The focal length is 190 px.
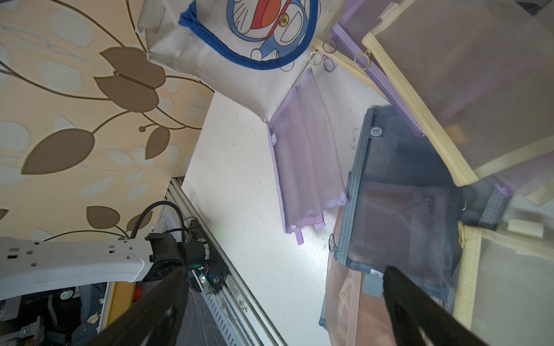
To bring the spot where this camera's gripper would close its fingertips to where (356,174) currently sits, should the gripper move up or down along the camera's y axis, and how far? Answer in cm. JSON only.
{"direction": "up", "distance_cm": 4.5}

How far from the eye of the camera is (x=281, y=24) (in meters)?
0.325

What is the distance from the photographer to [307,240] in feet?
1.152

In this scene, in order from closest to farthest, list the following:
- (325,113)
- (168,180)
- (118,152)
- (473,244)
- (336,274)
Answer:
(473,244) → (336,274) → (325,113) → (118,152) → (168,180)

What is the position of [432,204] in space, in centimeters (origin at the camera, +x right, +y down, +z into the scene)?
(19.2, 4.1, 24.6)

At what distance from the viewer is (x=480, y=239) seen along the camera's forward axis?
216 millimetres

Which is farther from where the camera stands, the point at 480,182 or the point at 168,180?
the point at 168,180

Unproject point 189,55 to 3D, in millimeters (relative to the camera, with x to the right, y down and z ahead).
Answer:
(-136, -157, 286)

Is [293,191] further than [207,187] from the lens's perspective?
No

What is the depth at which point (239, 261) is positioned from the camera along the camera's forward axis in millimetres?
455

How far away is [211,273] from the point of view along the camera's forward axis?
0.492 metres

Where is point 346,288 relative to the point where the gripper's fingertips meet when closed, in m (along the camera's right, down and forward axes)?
(0.095, 0.110, 0.186)

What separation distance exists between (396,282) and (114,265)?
0.452 metres

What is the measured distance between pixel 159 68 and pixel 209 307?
0.630 meters

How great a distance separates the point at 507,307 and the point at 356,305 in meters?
0.151

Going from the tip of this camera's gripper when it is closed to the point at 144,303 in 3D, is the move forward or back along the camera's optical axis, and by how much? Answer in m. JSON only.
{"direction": "back", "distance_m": 0.024}

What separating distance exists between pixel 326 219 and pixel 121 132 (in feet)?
2.024

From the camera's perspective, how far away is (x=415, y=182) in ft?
0.856

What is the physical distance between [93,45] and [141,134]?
224 millimetres

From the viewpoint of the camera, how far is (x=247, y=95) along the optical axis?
38.8cm

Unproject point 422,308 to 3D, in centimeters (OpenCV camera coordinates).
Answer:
(5.2, 4.7, 7.1)

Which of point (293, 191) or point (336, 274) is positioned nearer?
point (336, 274)

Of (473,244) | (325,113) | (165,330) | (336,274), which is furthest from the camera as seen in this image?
(325,113)

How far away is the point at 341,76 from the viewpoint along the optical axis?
1.140 ft

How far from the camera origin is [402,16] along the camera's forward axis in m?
0.272

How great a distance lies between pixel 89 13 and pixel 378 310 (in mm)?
756

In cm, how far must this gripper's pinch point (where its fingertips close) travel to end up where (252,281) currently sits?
37.6
